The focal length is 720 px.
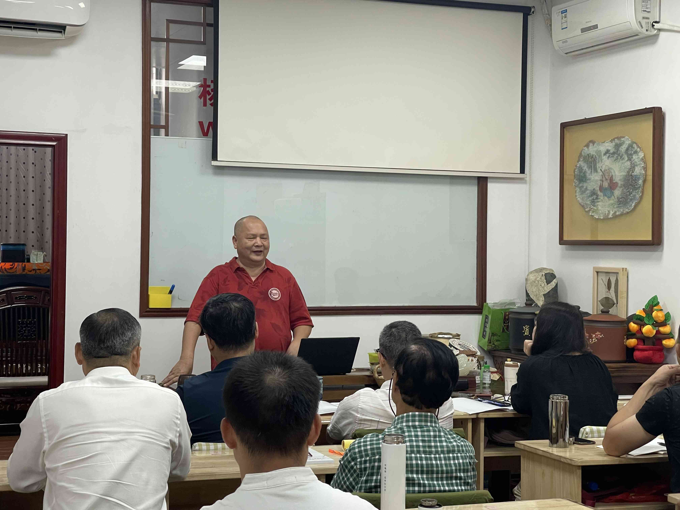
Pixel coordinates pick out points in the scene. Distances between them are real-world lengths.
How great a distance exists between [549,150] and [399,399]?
11.9ft

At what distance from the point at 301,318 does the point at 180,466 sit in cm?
213

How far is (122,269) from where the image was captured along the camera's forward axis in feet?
14.7

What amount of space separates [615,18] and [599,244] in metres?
1.41

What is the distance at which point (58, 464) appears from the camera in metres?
1.90

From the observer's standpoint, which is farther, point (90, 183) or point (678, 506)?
point (90, 183)

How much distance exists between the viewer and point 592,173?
4770 mm

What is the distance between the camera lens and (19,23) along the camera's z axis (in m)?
4.18

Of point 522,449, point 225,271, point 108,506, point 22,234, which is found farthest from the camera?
point 22,234

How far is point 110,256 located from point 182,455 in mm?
2610

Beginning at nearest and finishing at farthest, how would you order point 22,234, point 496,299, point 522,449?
point 522,449 < point 496,299 < point 22,234

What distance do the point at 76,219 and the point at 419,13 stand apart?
2655 millimetres

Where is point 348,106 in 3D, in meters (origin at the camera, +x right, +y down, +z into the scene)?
(0.05, -0.99, 4.84)

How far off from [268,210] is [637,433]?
287 cm

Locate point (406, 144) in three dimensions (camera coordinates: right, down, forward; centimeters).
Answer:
(46, -76, 495)

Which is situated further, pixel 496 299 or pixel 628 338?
pixel 496 299

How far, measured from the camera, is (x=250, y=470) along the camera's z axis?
1293 millimetres

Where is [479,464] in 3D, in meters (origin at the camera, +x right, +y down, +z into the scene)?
(0.69, 1.03, 3.56)

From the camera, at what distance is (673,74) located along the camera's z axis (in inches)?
166

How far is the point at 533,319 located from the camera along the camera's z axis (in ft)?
15.3

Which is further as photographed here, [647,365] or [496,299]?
[496,299]

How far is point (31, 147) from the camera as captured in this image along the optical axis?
4.48m

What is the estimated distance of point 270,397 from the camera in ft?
4.33
